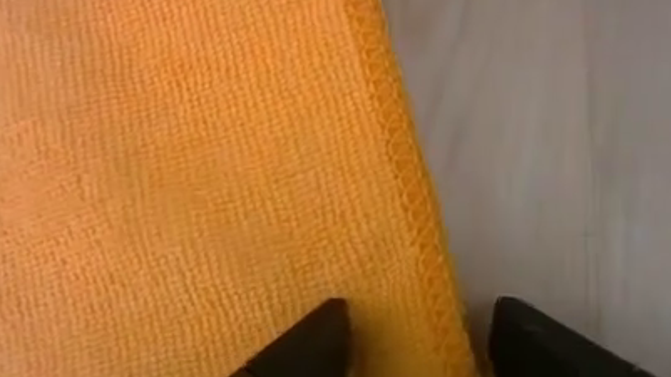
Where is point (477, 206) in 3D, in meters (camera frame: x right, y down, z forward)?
(0.026, 0.003, 0.096)

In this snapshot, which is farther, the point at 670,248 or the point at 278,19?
the point at 278,19

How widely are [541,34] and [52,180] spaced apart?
0.100m

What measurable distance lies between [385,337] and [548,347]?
29mm

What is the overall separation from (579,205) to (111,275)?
90 millimetres

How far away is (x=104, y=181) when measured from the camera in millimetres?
112

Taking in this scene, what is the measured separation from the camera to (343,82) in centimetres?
10.5

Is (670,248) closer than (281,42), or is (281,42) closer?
(670,248)

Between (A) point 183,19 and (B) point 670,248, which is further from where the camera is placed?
(A) point 183,19

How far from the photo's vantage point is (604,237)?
91 mm

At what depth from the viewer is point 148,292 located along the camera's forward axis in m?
0.106

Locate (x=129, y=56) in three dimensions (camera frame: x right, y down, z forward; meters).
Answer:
(-0.041, -0.026, 0.114)

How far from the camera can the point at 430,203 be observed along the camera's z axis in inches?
3.80

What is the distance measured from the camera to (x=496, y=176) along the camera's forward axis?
0.096 m

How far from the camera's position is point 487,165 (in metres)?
0.097

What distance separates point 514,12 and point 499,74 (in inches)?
0.47

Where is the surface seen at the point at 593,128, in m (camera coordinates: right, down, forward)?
(0.046, -0.011, 0.094)

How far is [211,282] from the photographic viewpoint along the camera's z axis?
0.103 meters

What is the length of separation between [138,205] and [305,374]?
56 millimetres

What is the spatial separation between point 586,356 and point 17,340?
0.350 feet

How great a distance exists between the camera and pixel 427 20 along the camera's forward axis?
0.103 meters
